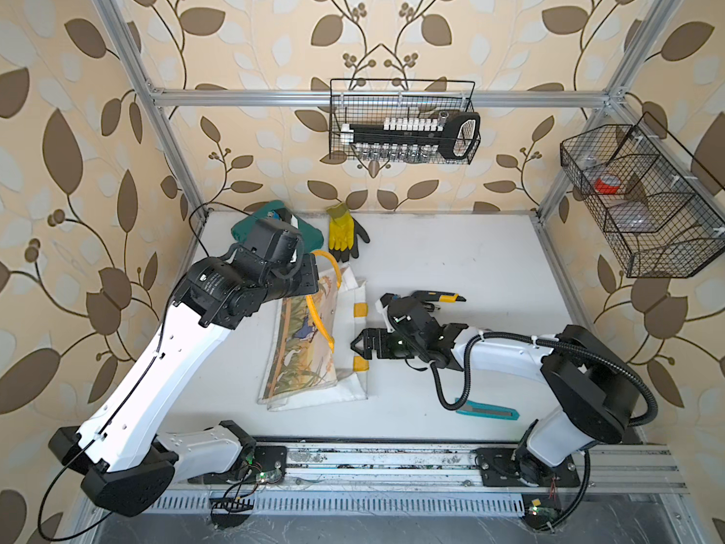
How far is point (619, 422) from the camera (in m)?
0.440
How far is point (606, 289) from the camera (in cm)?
97.7
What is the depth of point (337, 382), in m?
0.703
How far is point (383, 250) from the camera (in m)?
1.157
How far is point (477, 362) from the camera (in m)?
0.604
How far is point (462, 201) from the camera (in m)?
1.227
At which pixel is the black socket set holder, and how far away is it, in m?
(455, 134), 0.848 m
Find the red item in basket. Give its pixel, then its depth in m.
(607, 184), 0.819 m
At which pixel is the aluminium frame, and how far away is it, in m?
(712, 217), 0.645 m
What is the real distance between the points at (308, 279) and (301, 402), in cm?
38.5
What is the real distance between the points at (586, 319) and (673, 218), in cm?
40.0
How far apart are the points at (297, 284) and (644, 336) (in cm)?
84.1
